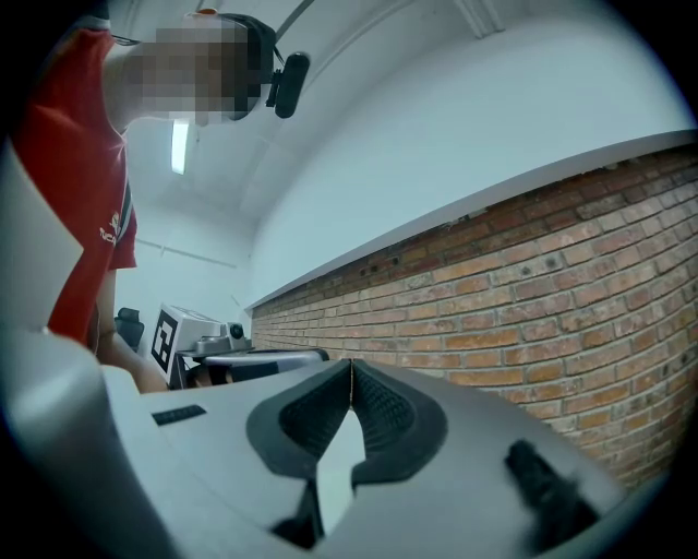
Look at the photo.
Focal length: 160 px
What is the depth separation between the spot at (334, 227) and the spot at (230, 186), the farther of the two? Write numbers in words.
One hundred twenty-one centimetres

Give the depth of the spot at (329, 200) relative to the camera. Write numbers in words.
Ninety-eight centimetres

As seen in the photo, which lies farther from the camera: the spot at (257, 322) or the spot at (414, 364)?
The spot at (257, 322)

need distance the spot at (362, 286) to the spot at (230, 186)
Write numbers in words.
Two hundred eighty-one centimetres

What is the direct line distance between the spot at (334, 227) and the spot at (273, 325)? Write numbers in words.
One hundred twenty-eight centimetres

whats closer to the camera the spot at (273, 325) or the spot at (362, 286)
The spot at (362, 286)

